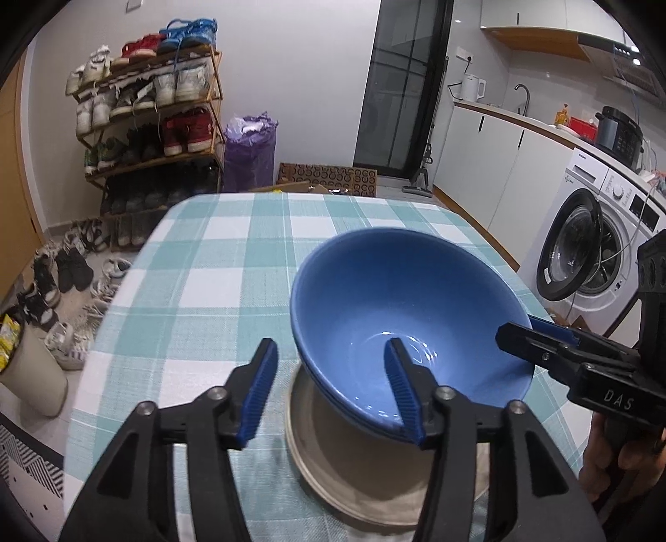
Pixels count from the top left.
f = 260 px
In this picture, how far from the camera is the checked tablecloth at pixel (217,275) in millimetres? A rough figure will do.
314 mm

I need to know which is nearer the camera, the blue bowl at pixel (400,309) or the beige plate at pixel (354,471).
the beige plate

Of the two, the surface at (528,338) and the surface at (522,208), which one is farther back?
the surface at (522,208)

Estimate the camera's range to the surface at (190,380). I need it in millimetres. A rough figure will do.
200 mm

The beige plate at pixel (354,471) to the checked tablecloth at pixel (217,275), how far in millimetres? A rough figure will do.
277 mm

